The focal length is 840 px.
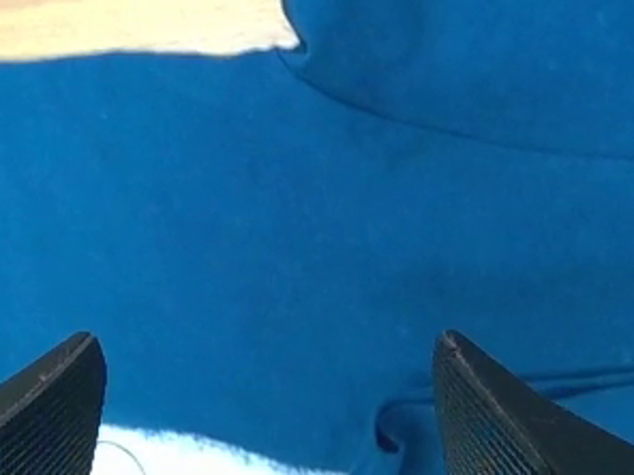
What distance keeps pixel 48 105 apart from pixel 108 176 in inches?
1.20

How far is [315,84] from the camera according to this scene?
0.720ft

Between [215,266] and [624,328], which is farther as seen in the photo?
[215,266]

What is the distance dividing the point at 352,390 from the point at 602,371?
67 millimetres

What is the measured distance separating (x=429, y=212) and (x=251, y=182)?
0.170ft

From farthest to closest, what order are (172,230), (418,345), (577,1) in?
(172,230), (418,345), (577,1)

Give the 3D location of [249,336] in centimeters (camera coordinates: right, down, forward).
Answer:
(-2.0, 2.9, 24.7)

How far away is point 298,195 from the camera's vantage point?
0.235 metres

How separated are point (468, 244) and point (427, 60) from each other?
49 millimetres

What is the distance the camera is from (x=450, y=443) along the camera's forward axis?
13.8 cm

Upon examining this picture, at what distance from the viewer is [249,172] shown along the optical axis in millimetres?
240

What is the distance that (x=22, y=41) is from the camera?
263mm

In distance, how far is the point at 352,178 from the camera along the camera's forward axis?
0.229m

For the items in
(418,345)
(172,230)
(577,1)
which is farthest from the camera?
(172,230)

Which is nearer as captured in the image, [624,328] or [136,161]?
[624,328]

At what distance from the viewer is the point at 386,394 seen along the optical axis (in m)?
0.232

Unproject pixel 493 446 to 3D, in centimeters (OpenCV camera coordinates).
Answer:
(2.2, 2.6, 10.6)

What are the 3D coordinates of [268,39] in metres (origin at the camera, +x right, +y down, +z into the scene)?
(-0.014, -0.055, 0.236)

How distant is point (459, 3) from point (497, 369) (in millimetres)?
118

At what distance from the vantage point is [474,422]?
119mm

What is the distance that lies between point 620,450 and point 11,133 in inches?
8.88

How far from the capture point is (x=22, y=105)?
0.265 metres
